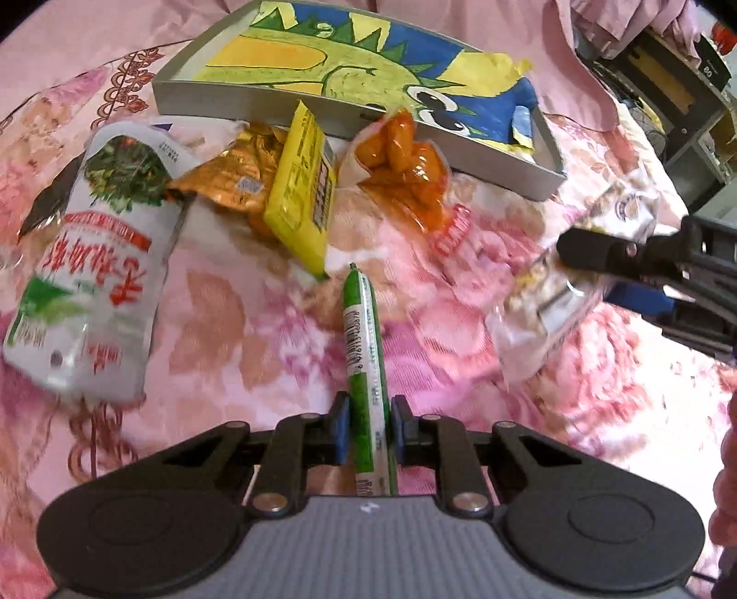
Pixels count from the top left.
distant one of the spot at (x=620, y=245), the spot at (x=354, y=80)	spot at (x=354, y=80)
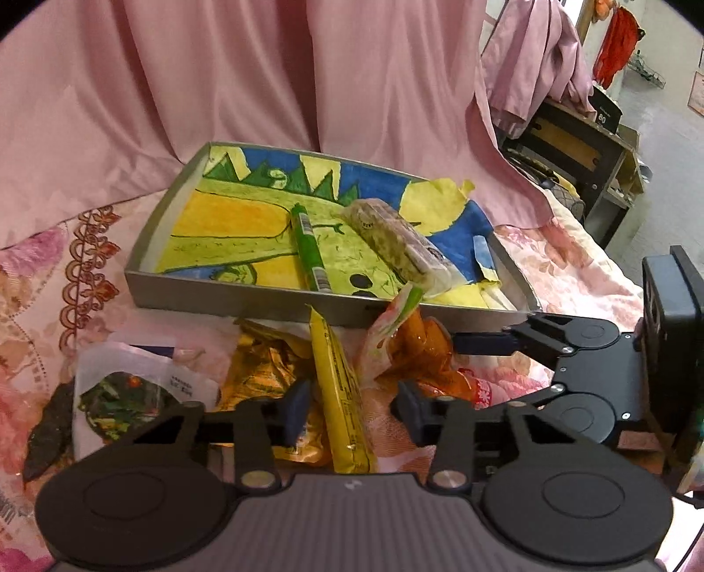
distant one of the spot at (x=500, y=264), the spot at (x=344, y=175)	spot at (x=344, y=175)
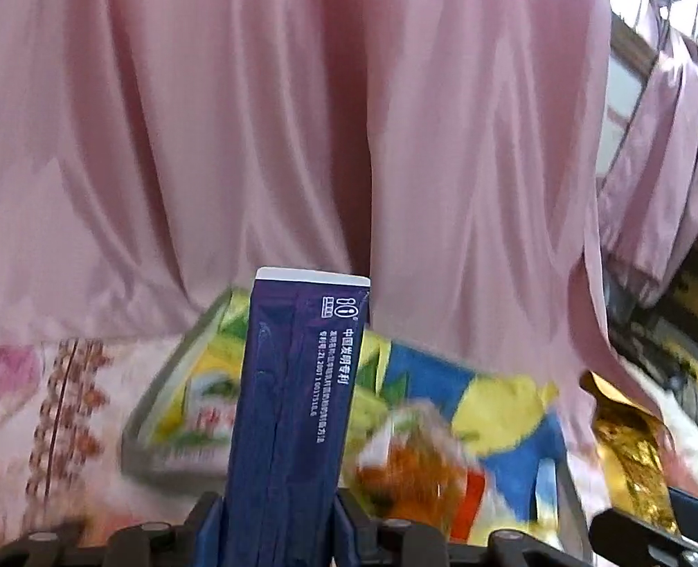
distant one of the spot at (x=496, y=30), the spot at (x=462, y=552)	spot at (x=496, y=30)
